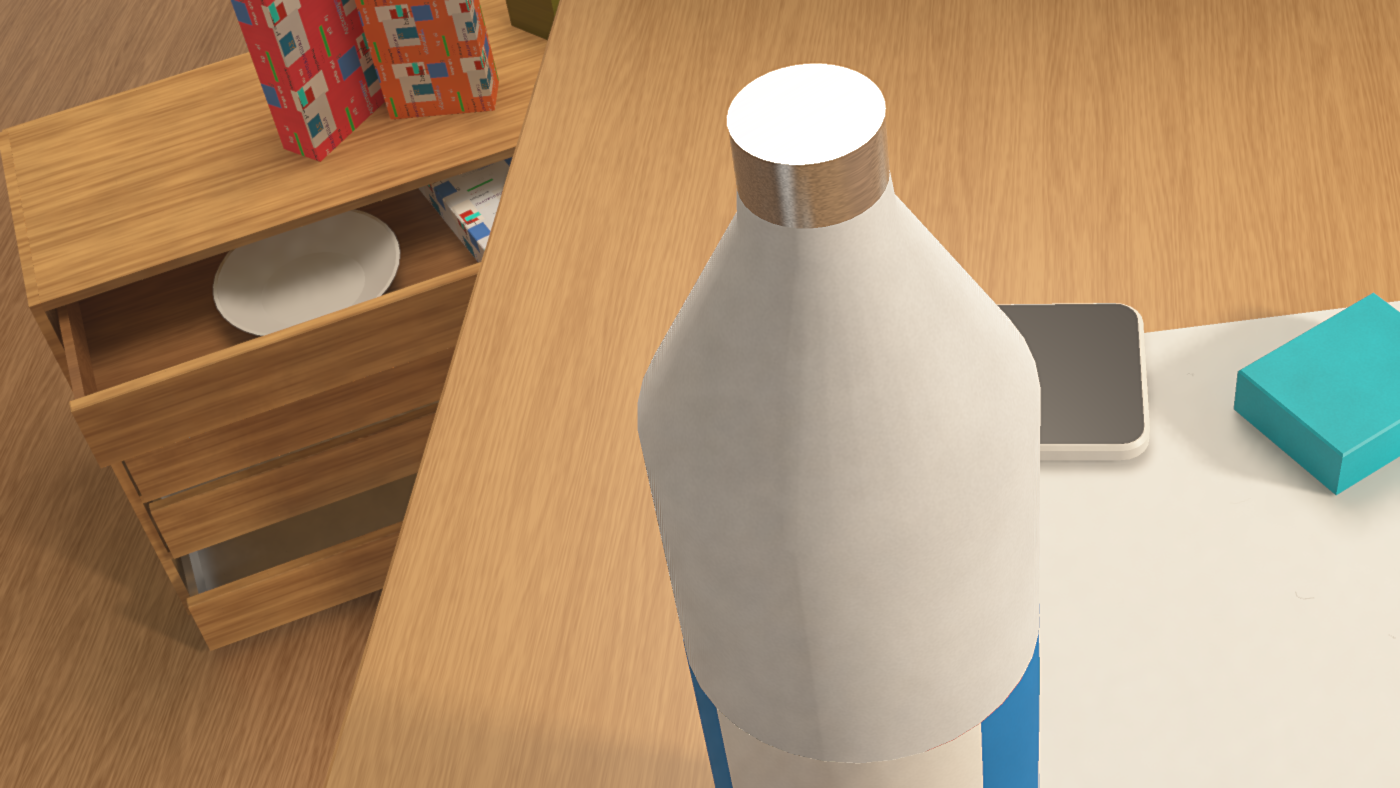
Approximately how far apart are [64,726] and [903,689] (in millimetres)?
1520

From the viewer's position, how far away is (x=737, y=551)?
1.332 feet

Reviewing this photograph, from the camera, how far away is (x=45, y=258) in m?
1.61

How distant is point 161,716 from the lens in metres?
1.79

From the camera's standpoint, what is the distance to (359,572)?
71.72 inches

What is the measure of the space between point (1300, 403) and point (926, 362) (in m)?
0.34

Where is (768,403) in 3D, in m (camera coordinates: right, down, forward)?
(0.014, 0.002, 0.390)

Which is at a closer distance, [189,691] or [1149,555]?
[1149,555]

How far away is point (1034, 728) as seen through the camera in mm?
493

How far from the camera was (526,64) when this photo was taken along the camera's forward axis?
171.5 cm

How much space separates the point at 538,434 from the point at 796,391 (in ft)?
1.23

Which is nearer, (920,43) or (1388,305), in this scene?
(1388,305)

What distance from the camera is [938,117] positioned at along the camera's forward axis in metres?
0.85

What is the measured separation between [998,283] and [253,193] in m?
1.00

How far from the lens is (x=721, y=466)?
0.40 meters

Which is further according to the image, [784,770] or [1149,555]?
[1149,555]

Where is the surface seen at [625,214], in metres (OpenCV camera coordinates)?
(-0.032, -0.077, 0.833)
